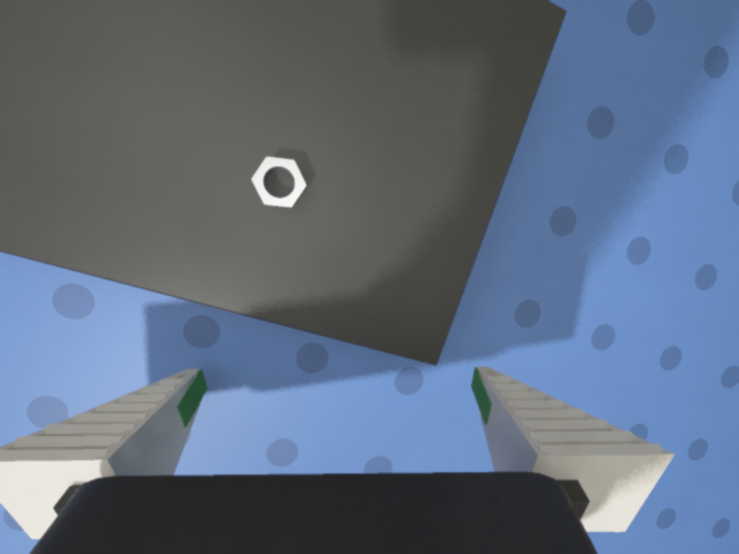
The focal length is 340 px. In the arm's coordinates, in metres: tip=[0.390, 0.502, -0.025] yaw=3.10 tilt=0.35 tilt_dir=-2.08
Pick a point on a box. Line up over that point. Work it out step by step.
Box: pixel (243, 84)
Where the gripper would land: (336, 360)
Error right in the picture ≈ -0.026 m
Error up in the picture ≈ 0.095 m
Picture right, in the arm's axes = (cos(yaw), sin(yaw)) = (cos(3.10), sin(3.10)) = (-0.999, 0.042)
Picture up, in the arm's axes = (-sin(yaw), cos(yaw)) = (-0.042, -0.999)
Move = error right × picture right + error up × picture up = -0.026 × (-0.999, 0.042) + 0.095 × (-0.042, -0.999) = (0.022, -0.096) m
Target = tip + move = (0.390, 0.502) + (0.022, -0.096) = (0.412, 0.406) m
Length of the move = √(0.022² + (-0.096)²) = 0.098 m
Lined up before moving (within 0.02 m)? 0.098 ≥ 0.02, so no
